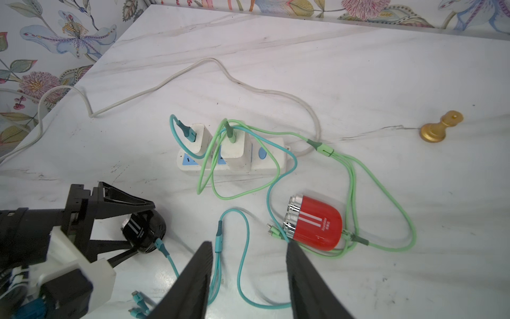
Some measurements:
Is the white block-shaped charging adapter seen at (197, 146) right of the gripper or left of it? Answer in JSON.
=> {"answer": "left"}
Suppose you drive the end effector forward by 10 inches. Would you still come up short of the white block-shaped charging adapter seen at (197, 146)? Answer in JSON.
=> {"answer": false}
